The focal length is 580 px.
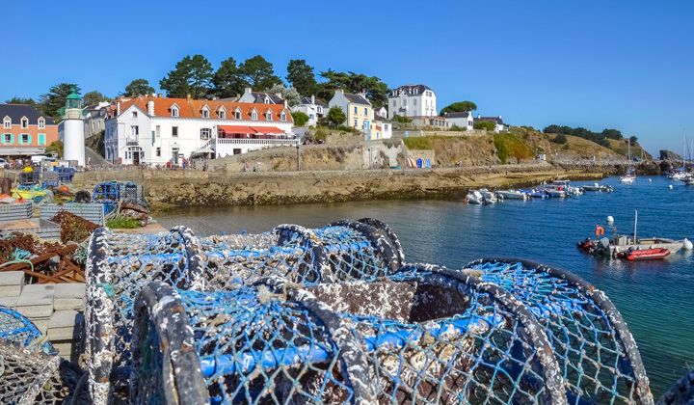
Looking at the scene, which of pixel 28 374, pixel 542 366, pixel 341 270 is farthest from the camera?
pixel 341 270

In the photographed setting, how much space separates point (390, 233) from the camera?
7.89m

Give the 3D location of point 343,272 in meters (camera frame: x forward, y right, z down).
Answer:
(7.33, -0.04, 0.89)

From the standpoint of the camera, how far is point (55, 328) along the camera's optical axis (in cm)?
702

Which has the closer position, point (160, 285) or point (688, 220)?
point (160, 285)

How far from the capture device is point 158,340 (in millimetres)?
3256

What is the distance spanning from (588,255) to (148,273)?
75.7 ft

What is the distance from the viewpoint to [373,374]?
147 inches

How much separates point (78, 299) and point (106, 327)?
331 centimetres

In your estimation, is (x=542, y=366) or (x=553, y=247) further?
(x=553, y=247)

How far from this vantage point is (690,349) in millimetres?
13578

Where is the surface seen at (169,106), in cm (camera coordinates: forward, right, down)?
(4841, -1488, -803)

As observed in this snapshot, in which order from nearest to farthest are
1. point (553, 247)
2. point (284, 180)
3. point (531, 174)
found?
point (553, 247), point (284, 180), point (531, 174)

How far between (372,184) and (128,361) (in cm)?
4495

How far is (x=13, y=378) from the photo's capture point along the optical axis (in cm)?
519

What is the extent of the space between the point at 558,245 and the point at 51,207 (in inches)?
866

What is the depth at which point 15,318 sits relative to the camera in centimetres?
613

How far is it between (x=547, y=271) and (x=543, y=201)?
4713 centimetres

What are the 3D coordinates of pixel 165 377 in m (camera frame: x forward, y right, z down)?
(3.01, -0.94, 0.91)

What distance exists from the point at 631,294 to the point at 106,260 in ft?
58.4

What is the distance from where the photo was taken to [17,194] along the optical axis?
77.2 feet

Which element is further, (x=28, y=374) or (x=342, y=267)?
(x=342, y=267)

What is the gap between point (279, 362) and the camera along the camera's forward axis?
3.50m
